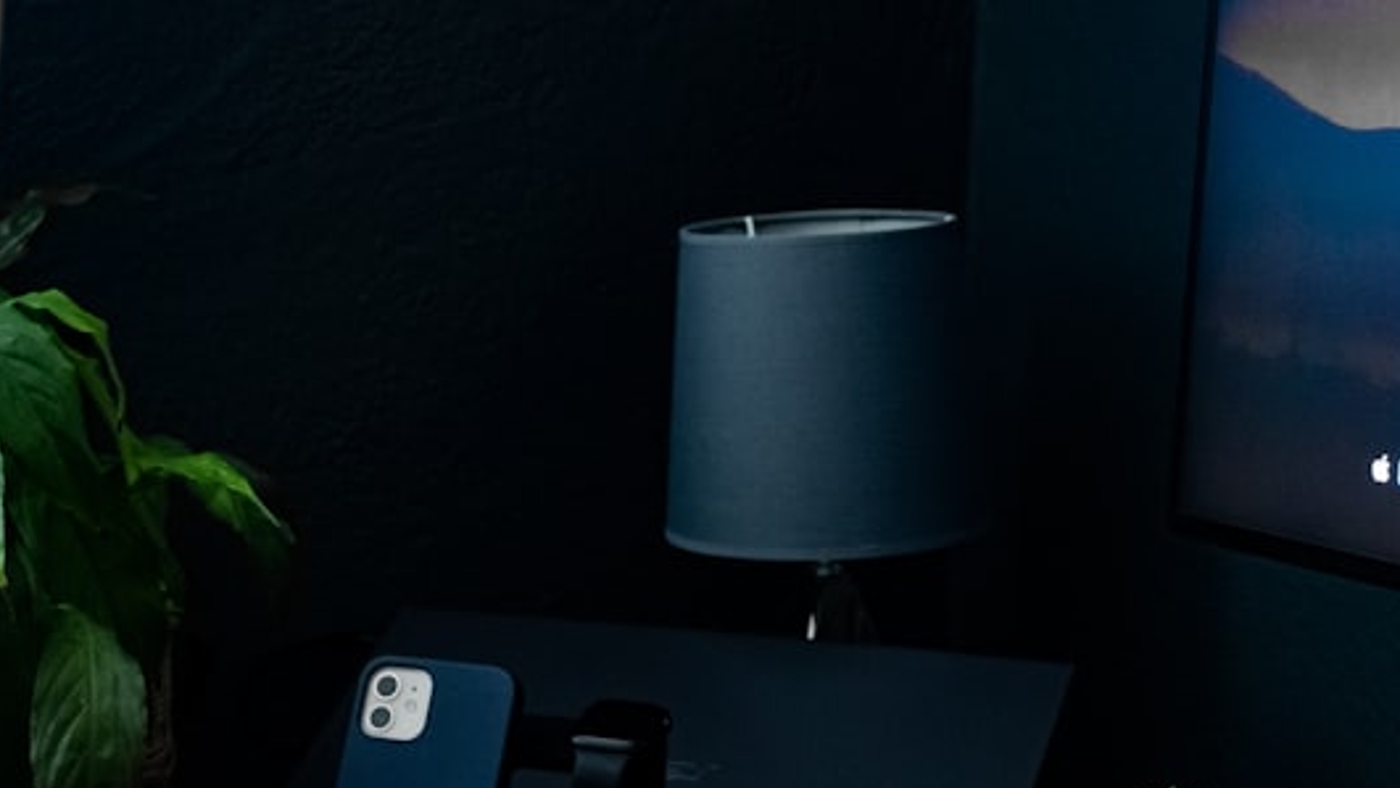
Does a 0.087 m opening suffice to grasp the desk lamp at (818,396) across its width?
no
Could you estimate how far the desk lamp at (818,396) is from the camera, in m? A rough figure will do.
1.8 m
